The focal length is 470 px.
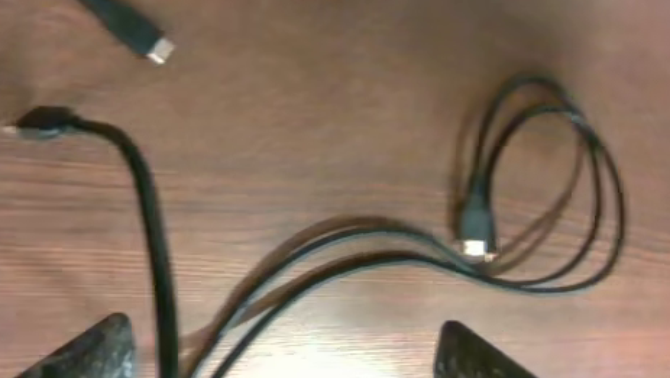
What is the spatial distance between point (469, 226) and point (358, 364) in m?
0.114

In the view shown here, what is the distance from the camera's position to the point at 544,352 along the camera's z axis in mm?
389

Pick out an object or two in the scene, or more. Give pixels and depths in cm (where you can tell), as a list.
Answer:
- black plug (41, 128): 18.9 cm
- metal-tipped plug (476, 228): 31.8 cm
- small coil (596, 204): 40.1 cm
- paired strand (304, 249)
- wooden table (308, 103): 25.5 cm

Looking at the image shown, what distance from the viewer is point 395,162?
0.290 m

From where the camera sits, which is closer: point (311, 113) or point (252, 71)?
point (252, 71)

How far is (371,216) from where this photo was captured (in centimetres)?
28.5

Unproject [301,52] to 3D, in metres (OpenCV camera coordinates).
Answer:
(-0.018, -0.073, 0.249)

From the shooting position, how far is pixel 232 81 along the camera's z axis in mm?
231

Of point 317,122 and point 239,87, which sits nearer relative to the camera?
point 239,87

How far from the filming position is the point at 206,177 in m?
0.230

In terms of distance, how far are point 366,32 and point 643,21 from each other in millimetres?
280

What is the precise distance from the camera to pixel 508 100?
0.334 metres

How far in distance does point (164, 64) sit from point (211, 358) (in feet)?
0.494

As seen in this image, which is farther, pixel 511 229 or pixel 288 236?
pixel 511 229

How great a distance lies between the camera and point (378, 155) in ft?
0.927

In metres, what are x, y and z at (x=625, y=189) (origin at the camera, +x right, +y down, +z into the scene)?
(0.248, 0.000, 0.421)

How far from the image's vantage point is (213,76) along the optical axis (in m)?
0.226

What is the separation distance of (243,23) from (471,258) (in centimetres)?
21.6
